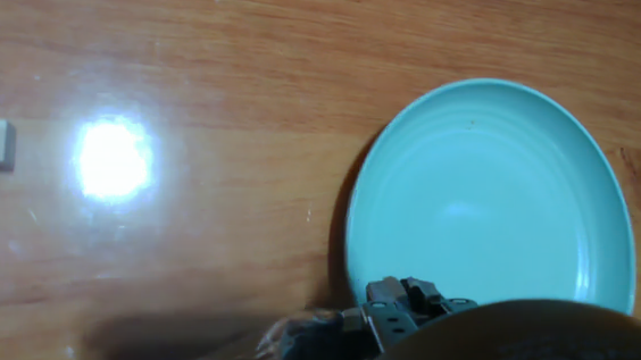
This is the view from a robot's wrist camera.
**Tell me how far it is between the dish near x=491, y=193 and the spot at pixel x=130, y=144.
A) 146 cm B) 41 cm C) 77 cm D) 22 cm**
D)

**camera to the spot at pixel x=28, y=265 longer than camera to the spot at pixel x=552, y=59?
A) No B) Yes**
A)

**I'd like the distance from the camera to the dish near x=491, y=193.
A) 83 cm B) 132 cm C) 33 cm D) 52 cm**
C)

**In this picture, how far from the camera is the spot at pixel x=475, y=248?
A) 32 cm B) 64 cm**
A)

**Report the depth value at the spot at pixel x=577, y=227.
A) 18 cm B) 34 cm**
B)

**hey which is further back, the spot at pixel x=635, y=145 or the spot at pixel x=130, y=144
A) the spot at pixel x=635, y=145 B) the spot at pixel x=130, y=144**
A)

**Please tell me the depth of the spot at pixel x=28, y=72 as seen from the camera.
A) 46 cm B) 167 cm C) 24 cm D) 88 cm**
C)

